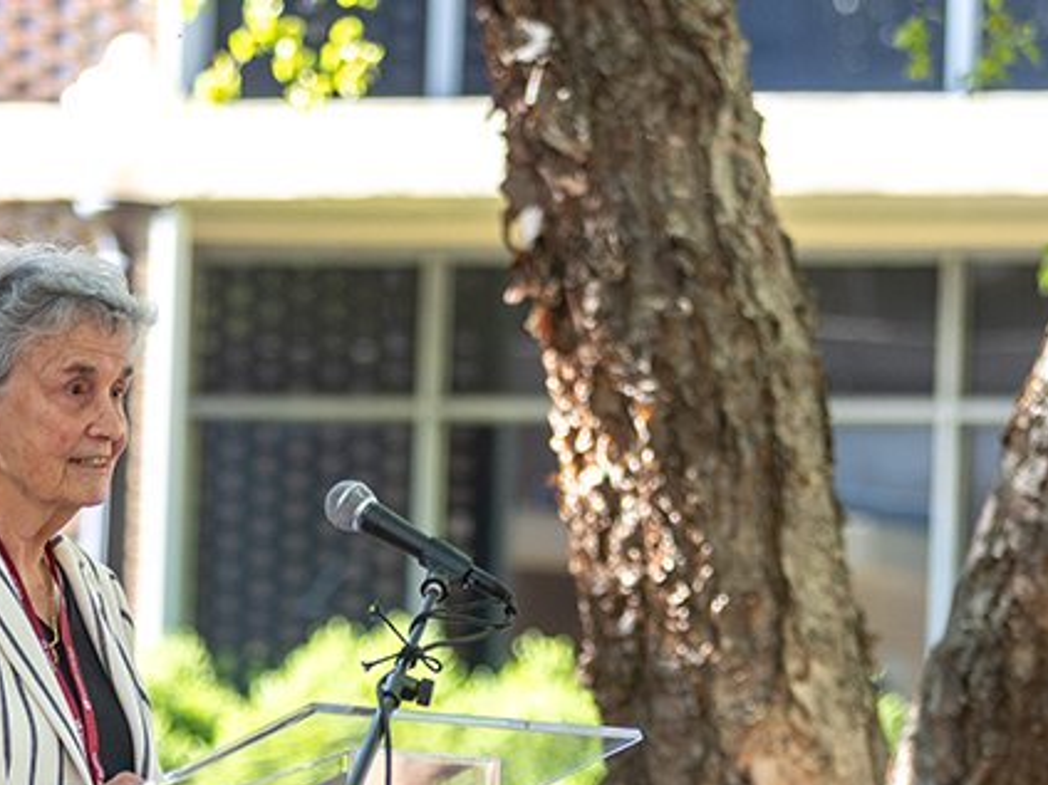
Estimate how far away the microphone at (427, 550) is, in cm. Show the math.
Edges: (334, 483), (507, 603)
Actual span across the line of sight ≈ 21.5 cm
Apparent span = sqrt((507 - 334)^2 + (603 - 483)^2) = 211 px
Focal length ≈ 6480 px
Distance = focal length * actual span / apparent span = 6480 * 21.5 / 211 = 660.3 cm
